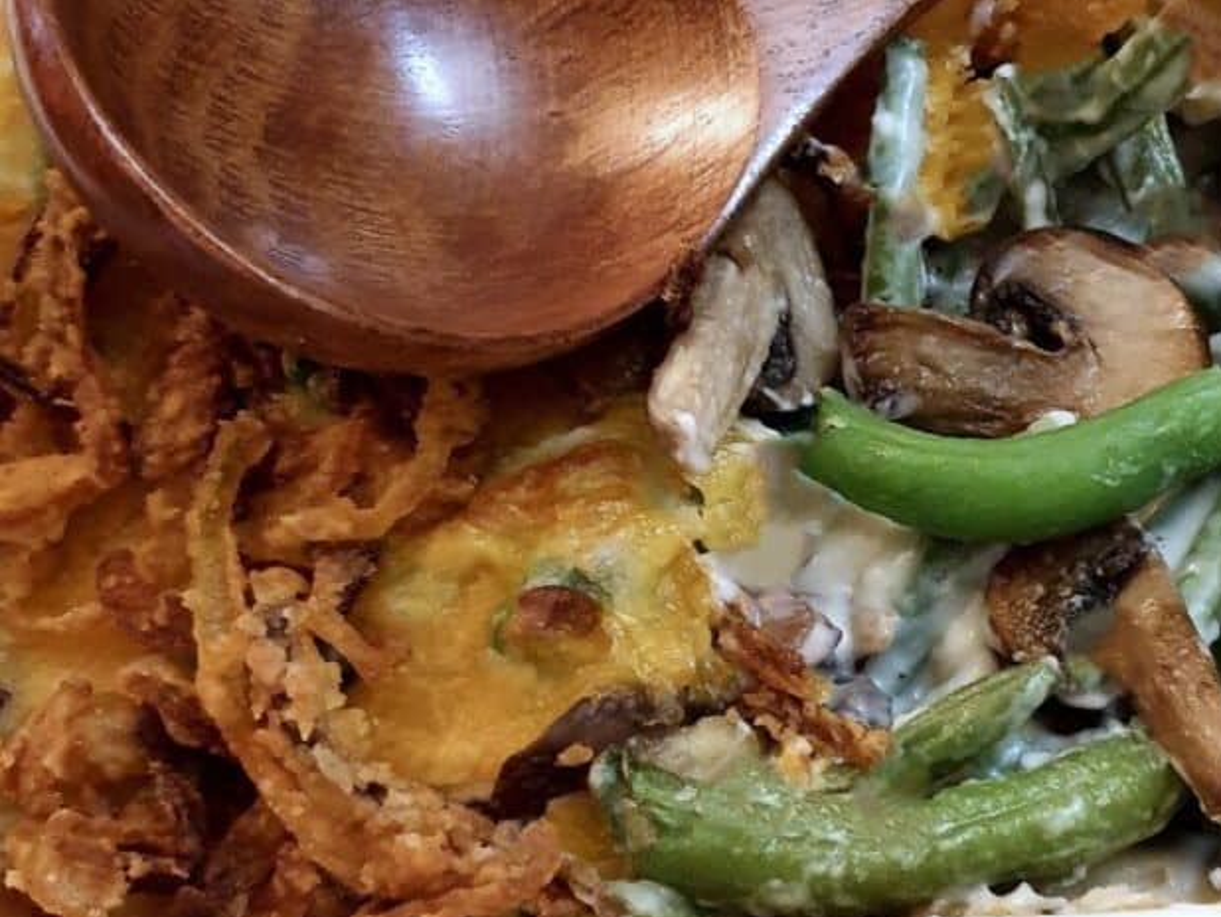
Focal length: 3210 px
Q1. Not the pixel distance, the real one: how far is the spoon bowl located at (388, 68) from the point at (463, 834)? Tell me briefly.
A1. approx 0.081 meters

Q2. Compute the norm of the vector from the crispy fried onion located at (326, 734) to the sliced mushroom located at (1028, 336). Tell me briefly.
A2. I get 0.084 meters.

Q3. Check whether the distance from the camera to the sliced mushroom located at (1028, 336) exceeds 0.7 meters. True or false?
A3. false

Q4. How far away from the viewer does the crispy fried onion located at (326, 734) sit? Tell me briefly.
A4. It's roughly 0.317 meters from the lens.

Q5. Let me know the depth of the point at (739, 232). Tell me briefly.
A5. Maybe 0.339 meters.

